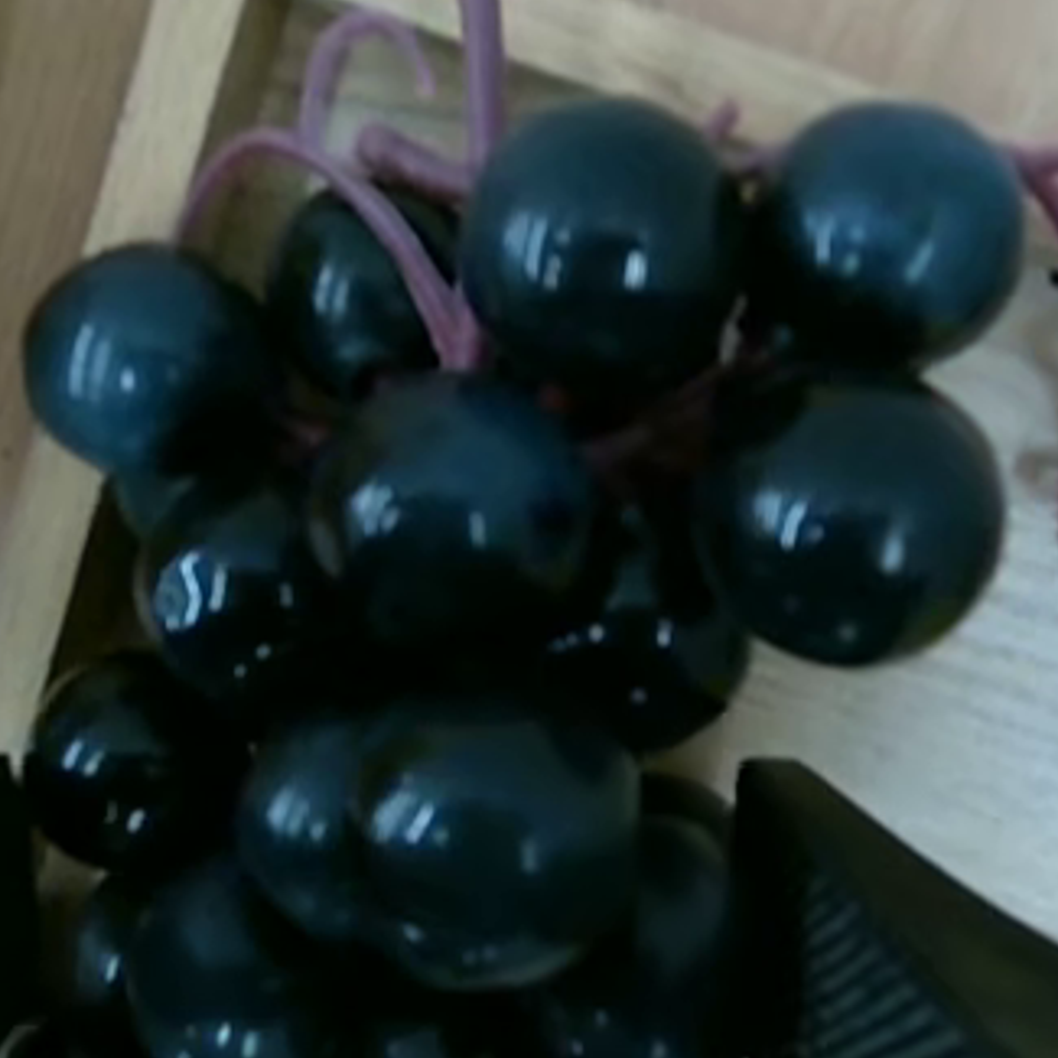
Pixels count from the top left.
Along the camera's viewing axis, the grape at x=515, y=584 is 8.6cm out.
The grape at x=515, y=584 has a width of 1.8cm.
